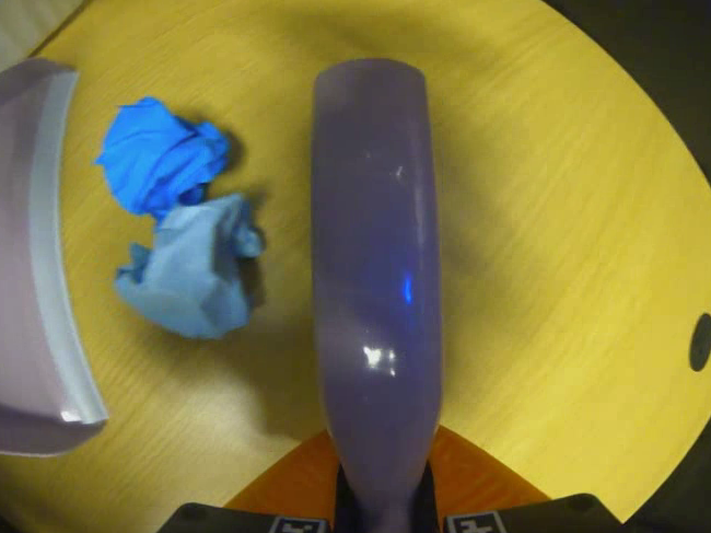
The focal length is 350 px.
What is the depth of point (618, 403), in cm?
15.7
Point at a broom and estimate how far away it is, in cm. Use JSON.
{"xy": [377, 261], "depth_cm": 9.3}
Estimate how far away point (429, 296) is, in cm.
9.7
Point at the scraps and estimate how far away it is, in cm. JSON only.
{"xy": [177, 222], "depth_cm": 9.5}
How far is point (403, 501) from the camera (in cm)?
9.3
